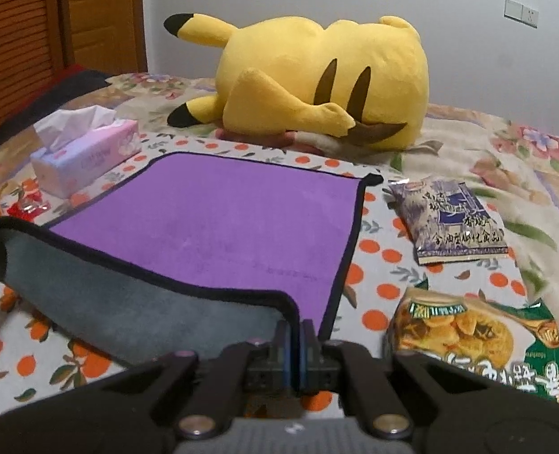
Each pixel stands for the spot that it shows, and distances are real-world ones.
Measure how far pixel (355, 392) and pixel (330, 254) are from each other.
23.7 cm
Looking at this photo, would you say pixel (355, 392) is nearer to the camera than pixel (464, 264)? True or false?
True
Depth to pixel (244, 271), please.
28.1 cm
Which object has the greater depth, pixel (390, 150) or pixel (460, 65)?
Pixel (460, 65)
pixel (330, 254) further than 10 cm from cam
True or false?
True
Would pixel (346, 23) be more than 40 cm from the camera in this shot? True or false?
True
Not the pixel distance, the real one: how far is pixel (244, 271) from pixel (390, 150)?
38.6 cm
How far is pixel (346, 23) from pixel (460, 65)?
107.4 cm
